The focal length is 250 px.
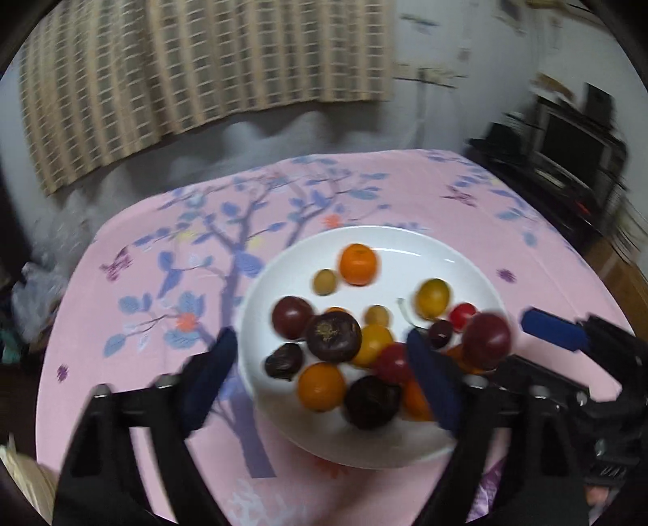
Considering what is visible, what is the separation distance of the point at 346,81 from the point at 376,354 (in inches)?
30.51

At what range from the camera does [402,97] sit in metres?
0.812

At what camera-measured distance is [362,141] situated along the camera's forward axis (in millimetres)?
916

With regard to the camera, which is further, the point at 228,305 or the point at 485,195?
the point at 485,195

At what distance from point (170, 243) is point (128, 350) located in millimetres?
177

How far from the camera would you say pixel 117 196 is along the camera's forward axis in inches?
28.50

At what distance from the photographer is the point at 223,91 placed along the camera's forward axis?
601mm

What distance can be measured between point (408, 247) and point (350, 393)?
0.184 metres

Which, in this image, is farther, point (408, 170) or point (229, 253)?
point (408, 170)

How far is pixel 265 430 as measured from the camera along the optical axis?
163 mm

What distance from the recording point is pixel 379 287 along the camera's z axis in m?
0.265

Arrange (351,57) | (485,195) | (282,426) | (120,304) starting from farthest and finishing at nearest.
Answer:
1. (351,57)
2. (485,195)
3. (120,304)
4. (282,426)

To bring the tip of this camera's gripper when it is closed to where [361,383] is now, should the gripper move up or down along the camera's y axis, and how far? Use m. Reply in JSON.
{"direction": "down", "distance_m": 0.052}

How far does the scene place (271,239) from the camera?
1.050ft

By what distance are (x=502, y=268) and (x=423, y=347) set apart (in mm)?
274

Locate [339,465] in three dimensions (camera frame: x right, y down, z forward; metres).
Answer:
(0.014, 0.150, 0.144)

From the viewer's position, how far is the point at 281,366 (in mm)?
178

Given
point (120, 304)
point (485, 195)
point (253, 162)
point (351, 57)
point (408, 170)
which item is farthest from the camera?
point (253, 162)

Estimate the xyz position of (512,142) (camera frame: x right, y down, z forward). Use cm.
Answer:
(85.2, -55.3, 75.9)

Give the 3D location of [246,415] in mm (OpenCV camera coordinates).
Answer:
(-62, 124, 174)

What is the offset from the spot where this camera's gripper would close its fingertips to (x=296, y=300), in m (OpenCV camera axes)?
(-0.020, -0.006, 0.079)

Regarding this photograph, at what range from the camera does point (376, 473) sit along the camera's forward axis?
0.450 feet

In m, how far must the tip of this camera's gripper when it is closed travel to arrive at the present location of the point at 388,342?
0.075

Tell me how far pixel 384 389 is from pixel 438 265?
164 mm

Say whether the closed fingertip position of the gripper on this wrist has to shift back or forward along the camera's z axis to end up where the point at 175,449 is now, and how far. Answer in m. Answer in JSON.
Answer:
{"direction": "back", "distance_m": 0.089}

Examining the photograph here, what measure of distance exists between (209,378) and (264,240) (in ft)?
0.819

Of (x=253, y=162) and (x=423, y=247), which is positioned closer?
(x=423, y=247)
